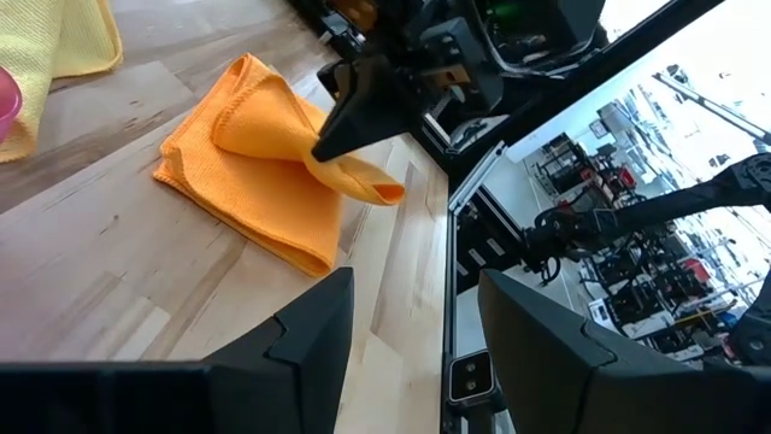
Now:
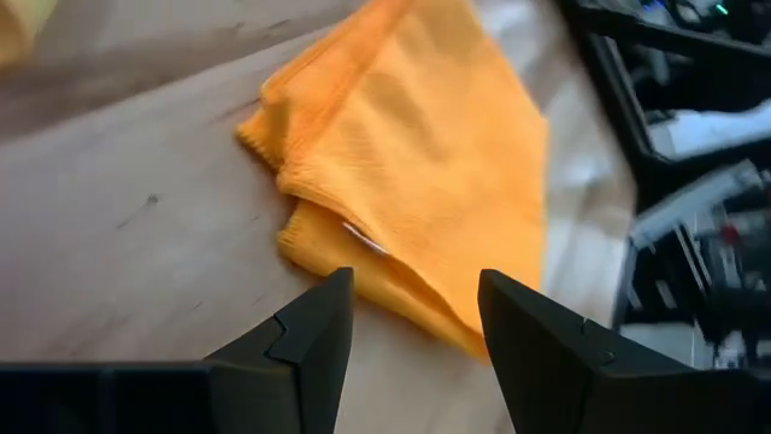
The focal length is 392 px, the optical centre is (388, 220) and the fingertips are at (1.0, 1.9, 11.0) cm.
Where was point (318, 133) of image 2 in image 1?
[201, 168]
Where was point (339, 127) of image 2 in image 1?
[211, 163]
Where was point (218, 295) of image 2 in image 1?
[169, 262]
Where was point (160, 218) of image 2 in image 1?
[124, 226]
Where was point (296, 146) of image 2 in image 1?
[193, 176]
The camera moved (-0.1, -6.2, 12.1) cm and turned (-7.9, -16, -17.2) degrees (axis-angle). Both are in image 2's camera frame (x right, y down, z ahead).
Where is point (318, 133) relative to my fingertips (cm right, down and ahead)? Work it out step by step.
Same point in image 1: (201, 168)
Lens distortion: small
With the camera's turn undone = (201, 168) rotated by (7.9, 16, 17.2) degrees = (347, 83)
Shift in y = 83 - 133 = -50 px
Pixels from centre = 83 - 220 = -137 px
Depth = (focal length × move down - pixels from centre × move ahead) / shift = (392 × (-6.2) - (-137) × 12.1) / (-50) = (-2430.4 - (-1657.7)) / (-50) = -772.7 / (-50) = 15.5 cm
Right of the camera = (x - centre x) × depth / focal length = (318 - 388) × 15.5 / 392 = -2.8 cm
Down from the camera = (y - centre y) × depth / focal length = (133 - 220) × 15.5 / 392 = -3.4 cm
Offset = (right, down, depth) - fingertips = (-2.8, -3.4, 15.5) - (1.0, 1.9, 11.0) = (-3.8, -5.3, 4.5) cm
Between the fingers? no
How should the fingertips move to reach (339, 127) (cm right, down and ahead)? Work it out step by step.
Same point in image 1: (211, 163)
Lens distortion: small
With the camera's turn undone = (211, 163) rotated by (7.9, 16, 17.2) degrees = (356, 81)
Shift in y = 81 - 127 = -46 px
Pixels from centre = 81 - 220 = -139 px
Depth = (focal length × move down - pixels from centre × move ahead) / shift = (392 × (-6.2) - (-139) × 12.1) / (-46) = (-2430.4 - (-1681.9)) / (-46) = -748.5 / (-46) = 16.3 cm
Right of the camera = (x - centre x) × depth / focal length = (339 - 388) × 16.3 / 392 = -2.0 cm
Down from the camera = (y - centre y) × depth / focal length = (127 - 220) × 16.3 / 392 = -3.9 cm
Offset = (right, down, depth) - fingertips = (-2.0, -3.9, 16.3) - (1.0, 1.9, 11.0) = (-3.0, -5.8, 5.3) cm
Between the fingers? no
